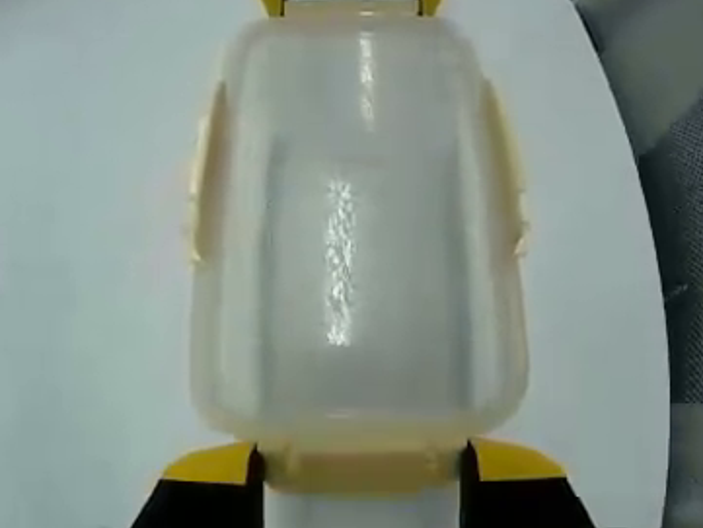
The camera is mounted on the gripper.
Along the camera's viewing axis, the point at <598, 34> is 28.6 cm out.
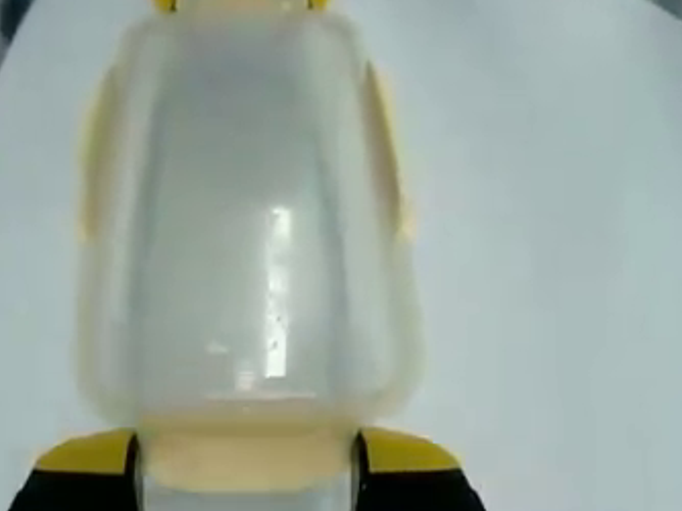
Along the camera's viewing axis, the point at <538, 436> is 23.2 cm out.
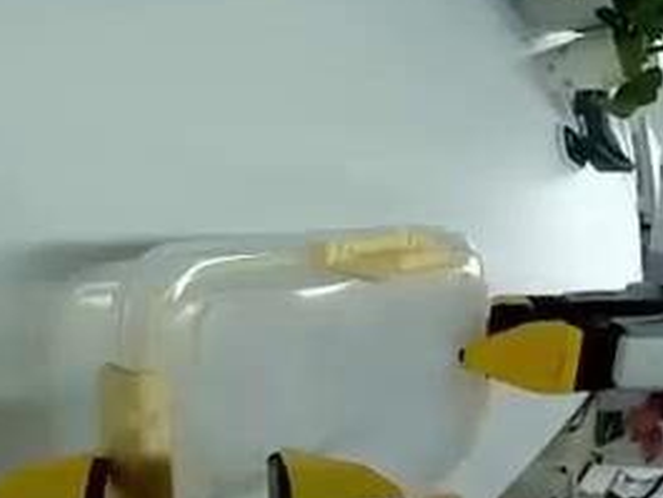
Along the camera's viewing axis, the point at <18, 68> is 15.2 cm out.
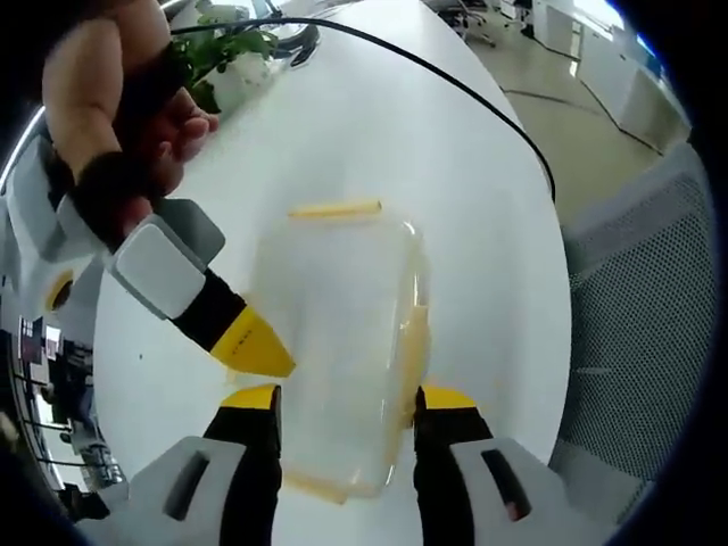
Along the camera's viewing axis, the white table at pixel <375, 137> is 26.1 cm out.
